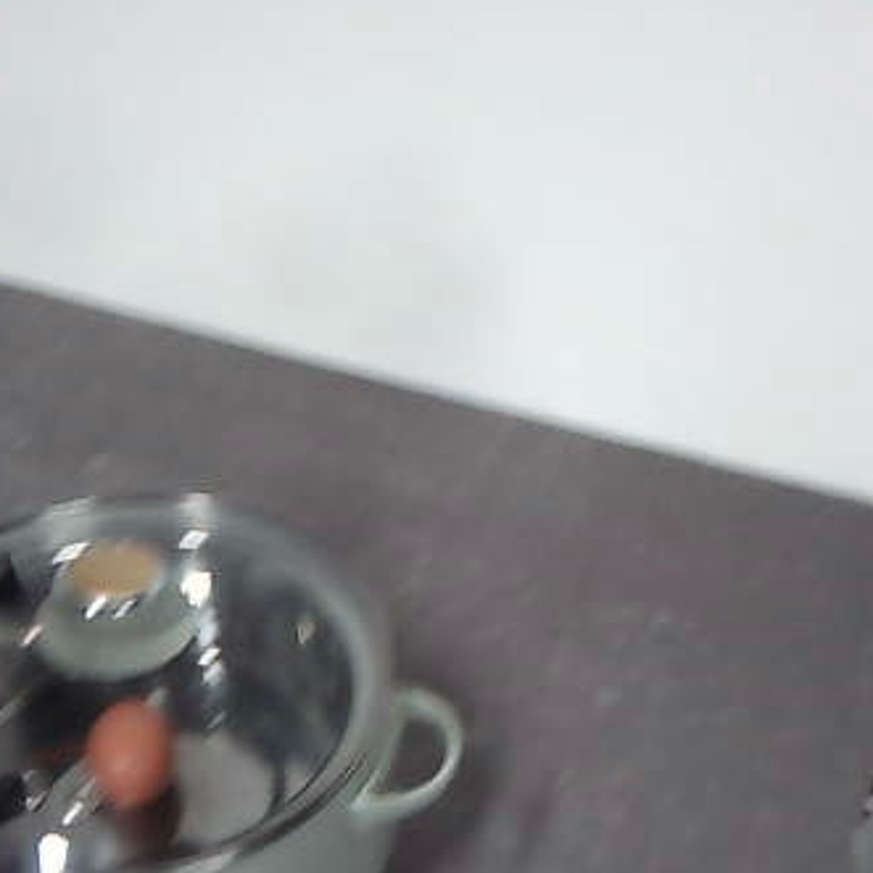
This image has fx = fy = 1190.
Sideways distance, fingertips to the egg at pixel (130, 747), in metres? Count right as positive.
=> -0.145
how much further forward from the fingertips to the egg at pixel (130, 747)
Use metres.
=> 0.359
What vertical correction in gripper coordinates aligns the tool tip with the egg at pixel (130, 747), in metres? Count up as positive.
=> -0.195
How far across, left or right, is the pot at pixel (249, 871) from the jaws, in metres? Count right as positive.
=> -0.081
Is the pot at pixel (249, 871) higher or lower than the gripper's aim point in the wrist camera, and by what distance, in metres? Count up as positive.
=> -0.210
